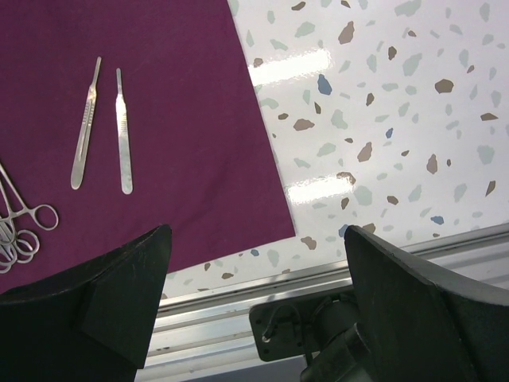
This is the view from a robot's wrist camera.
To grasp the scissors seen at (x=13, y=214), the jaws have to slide left.
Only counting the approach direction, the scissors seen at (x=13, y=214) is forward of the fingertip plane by 11 centimeters.
